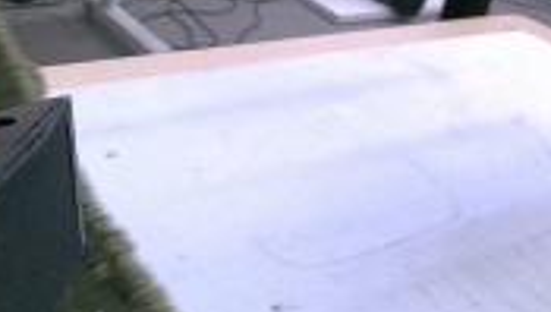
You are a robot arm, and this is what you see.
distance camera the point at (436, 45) Around 0.677 metres
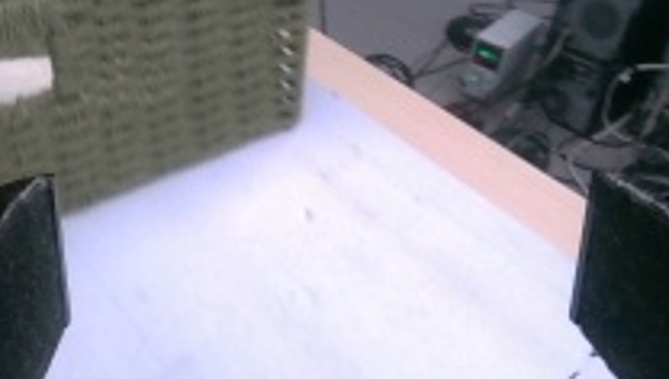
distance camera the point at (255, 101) Around 0.406 metres
